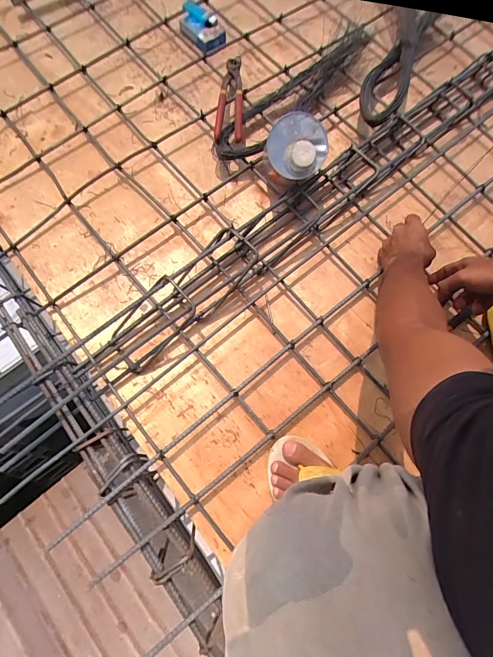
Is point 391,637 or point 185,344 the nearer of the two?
point 391,637

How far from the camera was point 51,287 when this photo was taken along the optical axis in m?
0.63

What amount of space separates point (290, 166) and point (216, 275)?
0.730ft

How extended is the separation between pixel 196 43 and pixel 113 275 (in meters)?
0.57

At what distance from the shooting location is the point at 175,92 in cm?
74.6

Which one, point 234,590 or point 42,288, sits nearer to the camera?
point 234,590

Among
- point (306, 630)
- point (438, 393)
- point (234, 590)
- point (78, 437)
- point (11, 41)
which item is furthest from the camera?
point (11, 41)

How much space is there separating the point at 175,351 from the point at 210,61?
0.63 m

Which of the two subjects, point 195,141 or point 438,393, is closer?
point 438,393

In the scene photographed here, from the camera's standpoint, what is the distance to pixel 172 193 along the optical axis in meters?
0.68

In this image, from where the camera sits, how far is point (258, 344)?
599mm

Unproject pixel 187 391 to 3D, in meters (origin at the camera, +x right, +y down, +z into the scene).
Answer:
(-0.097, 0.105, 0.580)

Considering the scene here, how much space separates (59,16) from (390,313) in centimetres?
109.6

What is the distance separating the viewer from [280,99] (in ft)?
2.27

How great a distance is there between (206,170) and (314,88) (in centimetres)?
26.0

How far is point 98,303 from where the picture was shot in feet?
2.05

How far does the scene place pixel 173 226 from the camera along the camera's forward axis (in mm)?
650

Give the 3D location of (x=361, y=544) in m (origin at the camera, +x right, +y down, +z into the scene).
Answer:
(0.042, 0.078, 0.127)

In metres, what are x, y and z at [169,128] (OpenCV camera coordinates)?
(-0.165, -0.431, 0.757)

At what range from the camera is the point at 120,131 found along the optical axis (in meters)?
0.72

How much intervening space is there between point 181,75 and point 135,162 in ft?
0.68

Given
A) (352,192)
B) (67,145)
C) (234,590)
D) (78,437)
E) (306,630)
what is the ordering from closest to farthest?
(306,630) → (234,590) → (78,437) → (352,192) → (67,145)

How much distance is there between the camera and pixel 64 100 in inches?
29.52
